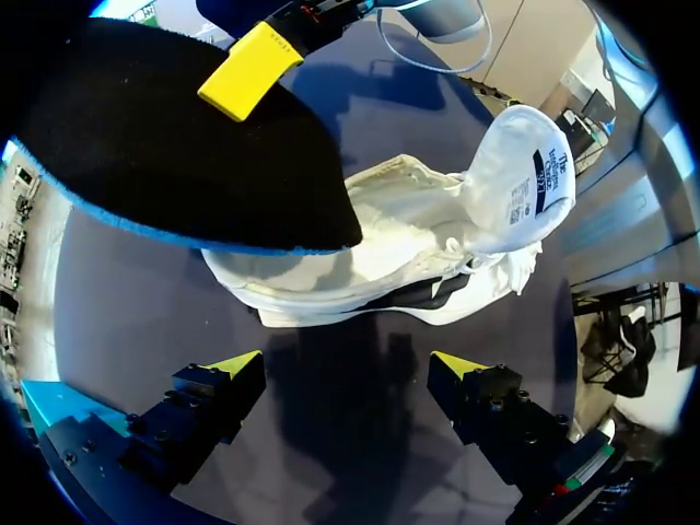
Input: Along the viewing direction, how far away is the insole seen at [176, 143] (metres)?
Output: 0.04 meters
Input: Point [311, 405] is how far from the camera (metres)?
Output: 0.18 meters
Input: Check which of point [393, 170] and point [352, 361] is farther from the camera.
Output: point [352, 361]
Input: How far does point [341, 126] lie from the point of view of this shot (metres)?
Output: 0.27 meters
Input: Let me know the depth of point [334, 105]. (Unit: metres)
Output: 0.28 meters
